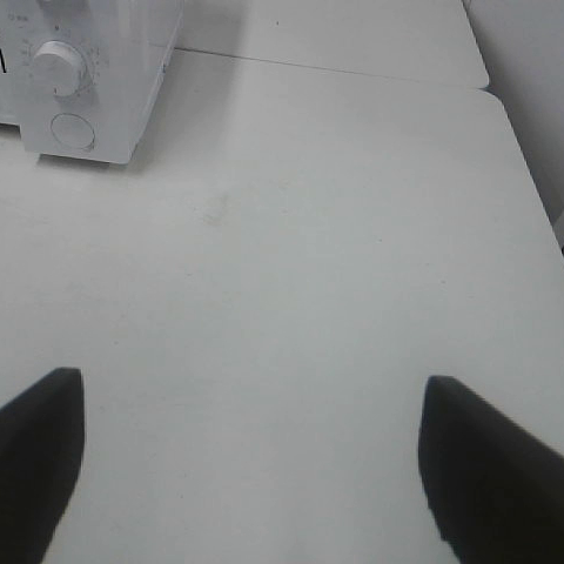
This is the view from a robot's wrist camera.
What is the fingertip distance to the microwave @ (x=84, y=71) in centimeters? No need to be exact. 40
